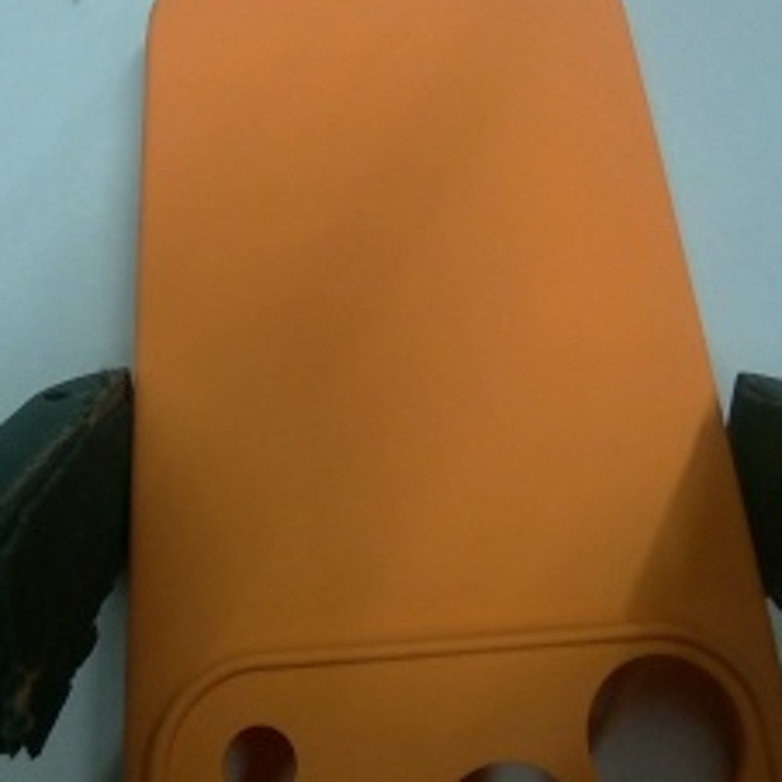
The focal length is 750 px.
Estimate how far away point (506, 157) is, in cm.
9.6
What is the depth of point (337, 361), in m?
0.09
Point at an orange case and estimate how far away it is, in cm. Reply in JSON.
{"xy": [441, 534], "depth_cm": 7.9}
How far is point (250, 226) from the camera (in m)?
0.09
